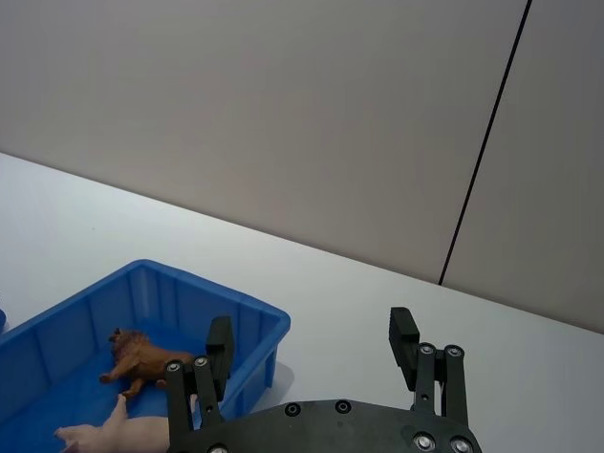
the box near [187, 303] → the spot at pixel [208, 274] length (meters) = 0.13
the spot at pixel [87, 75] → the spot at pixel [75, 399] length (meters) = 0.56
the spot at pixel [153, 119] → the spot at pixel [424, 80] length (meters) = 0.43
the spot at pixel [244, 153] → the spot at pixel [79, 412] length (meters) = 0.40
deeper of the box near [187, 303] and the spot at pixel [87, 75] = spot at pixel [87, 75]
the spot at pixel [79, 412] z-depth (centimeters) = 30
